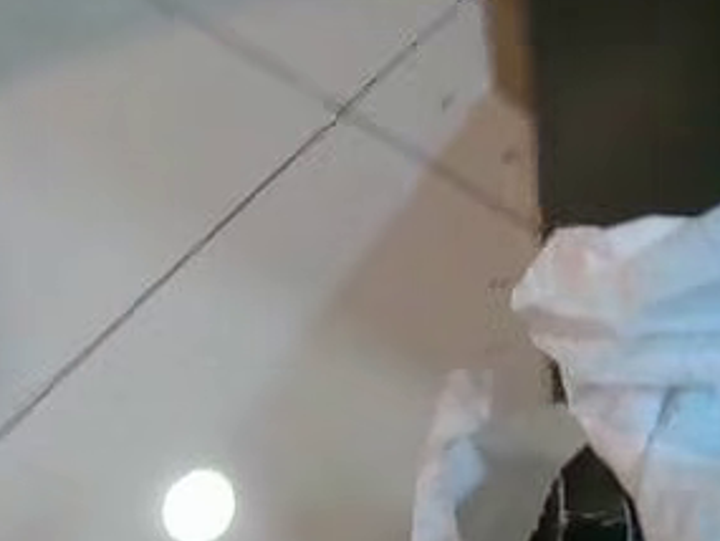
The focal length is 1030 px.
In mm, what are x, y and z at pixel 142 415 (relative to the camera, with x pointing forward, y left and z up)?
(878, 174, -120)

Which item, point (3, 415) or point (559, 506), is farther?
point (3, 415)

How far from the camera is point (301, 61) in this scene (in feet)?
3.434

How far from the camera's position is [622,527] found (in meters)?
0.075

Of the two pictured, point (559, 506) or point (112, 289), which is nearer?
point (559, 506)

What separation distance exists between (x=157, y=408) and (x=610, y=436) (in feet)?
2.707

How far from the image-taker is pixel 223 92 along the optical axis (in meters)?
1.042

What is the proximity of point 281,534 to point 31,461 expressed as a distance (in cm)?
21.9

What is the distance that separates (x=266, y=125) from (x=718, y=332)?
3.098ft

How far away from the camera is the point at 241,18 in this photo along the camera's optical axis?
1.089 metres

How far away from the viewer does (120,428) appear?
0.877 m

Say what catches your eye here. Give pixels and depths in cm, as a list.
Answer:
- crumpled white tissue (698, 345): 8.4 cm

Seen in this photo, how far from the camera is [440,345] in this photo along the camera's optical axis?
861 mm

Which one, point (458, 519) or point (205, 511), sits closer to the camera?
point (458, 519)

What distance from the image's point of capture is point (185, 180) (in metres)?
0.992

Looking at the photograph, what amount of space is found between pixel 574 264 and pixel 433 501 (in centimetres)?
3.5

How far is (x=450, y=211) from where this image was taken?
92.6 cm

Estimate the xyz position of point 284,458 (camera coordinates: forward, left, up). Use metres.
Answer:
(0.838, 0.058, -0.150)
